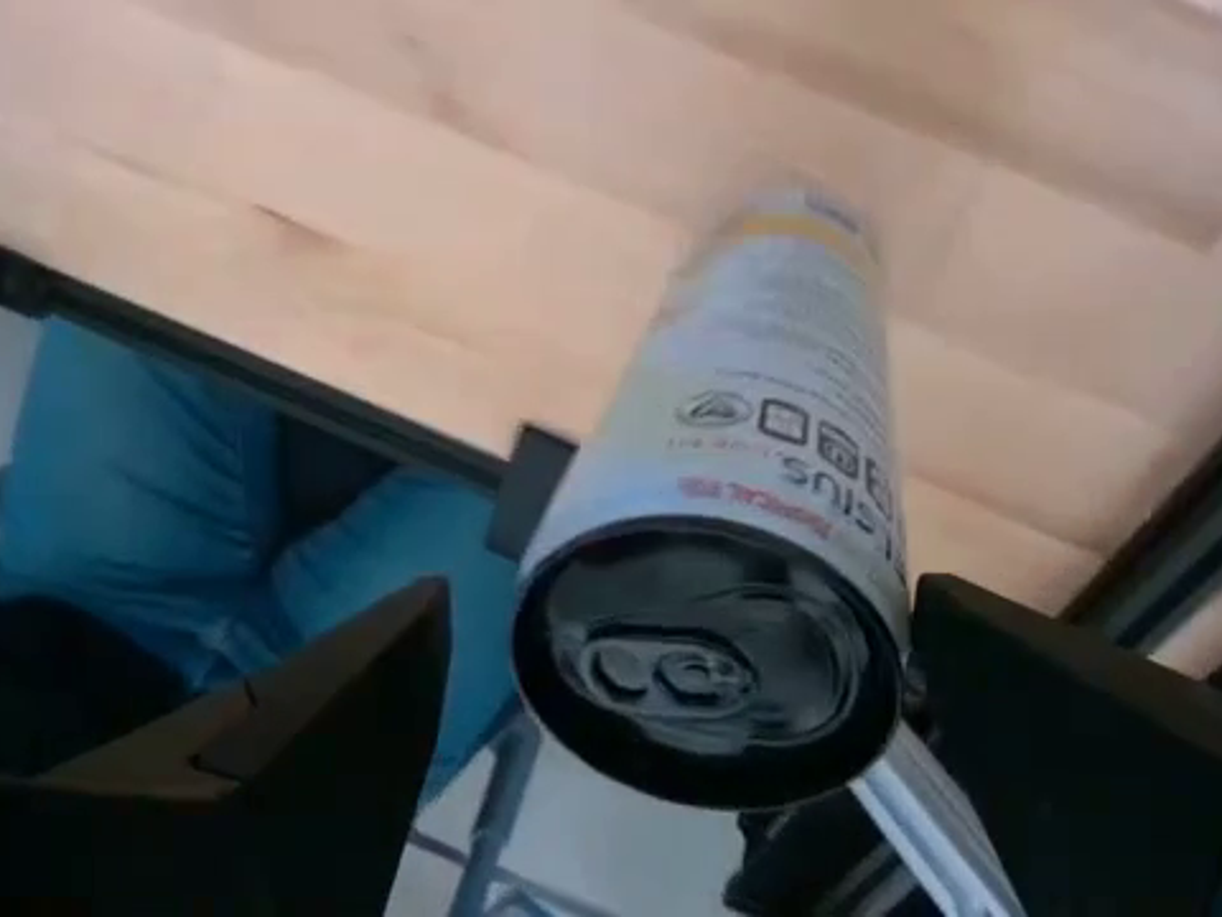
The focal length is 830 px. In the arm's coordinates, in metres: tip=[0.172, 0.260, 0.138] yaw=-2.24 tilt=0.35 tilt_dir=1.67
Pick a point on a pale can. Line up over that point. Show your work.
Pale can: at (737, 485)
Where the gripper would land: (692, 603)
Error right in the picture: about 0.004 m
Error up in the picture: about 0.019 m
Picture right, in the arm's axes = (cos(yaw), sin(yaw)) = (cos(-2.24), sin(-2.24)) = (-0.620, -0.784)
Picture up, in the arm's axes = (-sin(yaw), cos(yaw)) = (0.784, -0.620)
Move = error right * picture right + error up * picture up = 0.004 * (-0.620, -0.784) + 0.019 * (0.784, -0.620) = (0.012, -0.015) m
Goal = tip + move = (0.172, 0.260) + (0.012, -0.015) = (0.184, 0.245) m
Length of the move = sqrt(0.012^2 + (-0.015)^2) = 0.019 m
Lined up already (within 0.02 m)? 0.019 < 0.02, so yes
